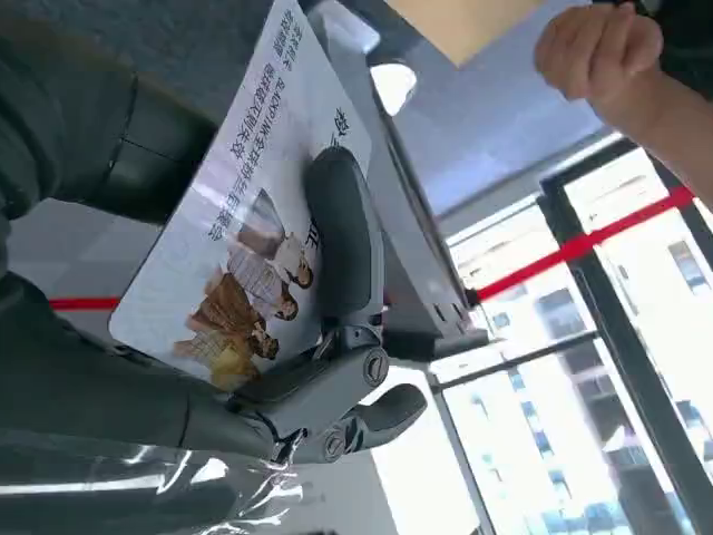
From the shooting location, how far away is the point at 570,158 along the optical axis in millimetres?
3302

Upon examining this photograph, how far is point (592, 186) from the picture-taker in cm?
330.3

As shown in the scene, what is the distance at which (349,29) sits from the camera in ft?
4.884

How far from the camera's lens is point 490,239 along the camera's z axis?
138.41 inches

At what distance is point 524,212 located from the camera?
343.4cm
